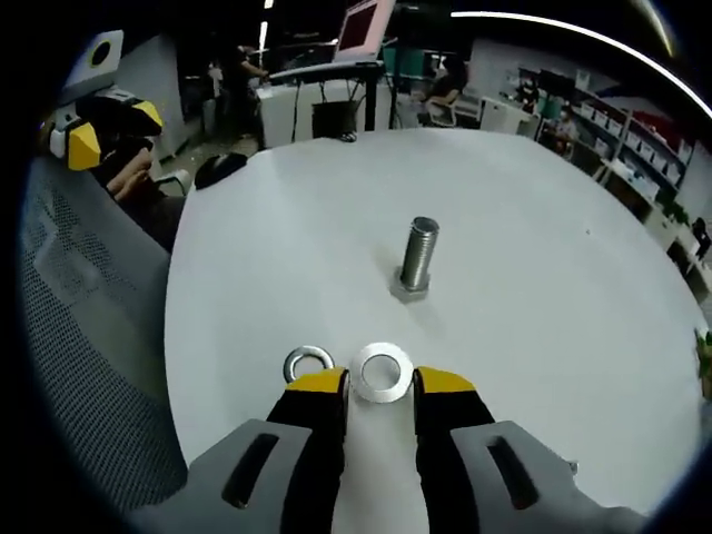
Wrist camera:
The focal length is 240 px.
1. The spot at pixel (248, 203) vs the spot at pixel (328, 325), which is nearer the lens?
spot at pixel (328, 325)
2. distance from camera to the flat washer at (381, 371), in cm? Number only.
14.9
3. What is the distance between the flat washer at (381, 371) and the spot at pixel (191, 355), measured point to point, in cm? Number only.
15.3
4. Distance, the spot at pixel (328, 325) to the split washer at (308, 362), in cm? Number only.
3.3
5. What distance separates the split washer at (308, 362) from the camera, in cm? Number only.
15.0
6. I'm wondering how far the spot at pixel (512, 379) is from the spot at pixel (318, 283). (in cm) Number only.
17.7
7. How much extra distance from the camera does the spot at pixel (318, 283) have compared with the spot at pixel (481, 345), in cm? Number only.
3.5
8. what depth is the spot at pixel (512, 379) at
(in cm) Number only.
14.1
